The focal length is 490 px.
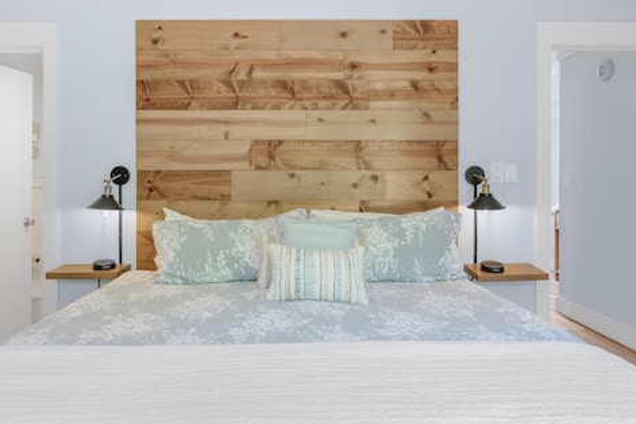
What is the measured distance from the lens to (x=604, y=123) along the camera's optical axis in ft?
12.6

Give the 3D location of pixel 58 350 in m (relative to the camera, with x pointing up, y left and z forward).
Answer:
(-0.39, 0.74, 1.39)

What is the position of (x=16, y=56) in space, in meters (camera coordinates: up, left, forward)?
(1.36, 2.64, 4.13)

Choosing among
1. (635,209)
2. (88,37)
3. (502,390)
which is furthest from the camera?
(635,209)

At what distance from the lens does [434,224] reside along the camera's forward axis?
2.49 m

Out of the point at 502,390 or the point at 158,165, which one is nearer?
the point at 502,390

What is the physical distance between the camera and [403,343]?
1467mm

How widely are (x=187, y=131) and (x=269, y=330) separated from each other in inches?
64.2

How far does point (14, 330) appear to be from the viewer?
349 cm

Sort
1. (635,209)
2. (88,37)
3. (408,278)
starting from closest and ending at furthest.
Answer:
(408,278) < (88,37) < (635,209)

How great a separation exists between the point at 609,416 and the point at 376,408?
49cm

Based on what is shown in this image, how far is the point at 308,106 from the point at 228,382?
2.02m

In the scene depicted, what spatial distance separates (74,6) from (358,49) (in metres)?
1.73

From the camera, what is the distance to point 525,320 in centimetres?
180

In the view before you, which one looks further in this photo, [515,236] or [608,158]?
[608,158]

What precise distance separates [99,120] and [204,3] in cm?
95

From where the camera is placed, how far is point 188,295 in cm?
215

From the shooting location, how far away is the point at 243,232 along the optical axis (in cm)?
242

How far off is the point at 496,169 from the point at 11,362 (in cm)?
261

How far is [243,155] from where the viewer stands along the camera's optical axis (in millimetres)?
2918

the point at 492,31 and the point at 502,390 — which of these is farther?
the point at 492,31

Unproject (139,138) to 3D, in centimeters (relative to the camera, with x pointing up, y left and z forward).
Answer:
(45, 108, 289)

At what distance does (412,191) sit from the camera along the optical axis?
2953mm
